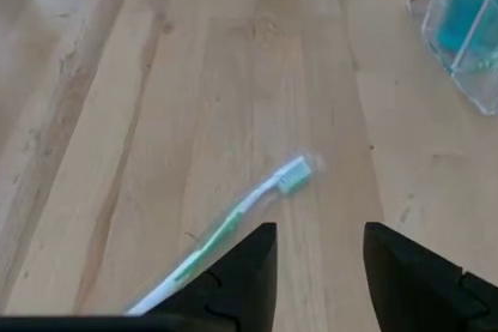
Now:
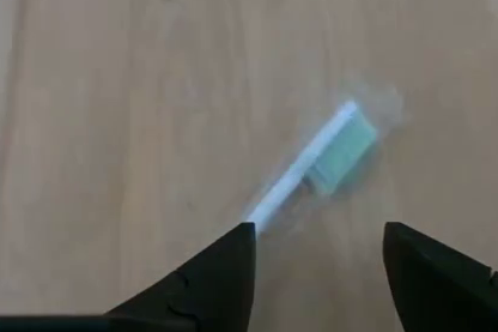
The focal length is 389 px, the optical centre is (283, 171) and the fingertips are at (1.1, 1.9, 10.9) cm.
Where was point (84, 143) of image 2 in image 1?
[169, 153]
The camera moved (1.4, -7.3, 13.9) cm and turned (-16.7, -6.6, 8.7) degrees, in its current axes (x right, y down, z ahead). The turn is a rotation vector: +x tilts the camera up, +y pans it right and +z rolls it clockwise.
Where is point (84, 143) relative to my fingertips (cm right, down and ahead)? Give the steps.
Same point in image 1: (169, 153)
Lens distortion: small
Corrected for the turn = (169, 153) rotated by (16.7, 6.6, -8.7) degrees = (202, 52)
Shift in x = 202 − 84 = 118 px
Pixels from centre = 202 − 283 = -81 px
Depth = (focal length × move right − pixels from centre × move ahead) / shift = (389 × 1.4 − (-81) × 13.9) / 118 = (544.6 − (-1125.9)) / 118 = 1670.5 / 118 = 14.2 cm
Right of the camera = (x − centre x) × depth / focal length = (84 − 283) × 14.2 / 389 = -7.3 cm
Down from the camera = (y − centre y) × depth / focal length = (143 − 171) × 14.2 / 389 = -1.0 cm
Offset = (right, down, depth) − fingertips = (-7.3, -1.0, 14.2) − (1.1, 1.9, 10.9) = (-8.4, -2.9, 3.3) cm
Would closing now pinch that exact spot? no
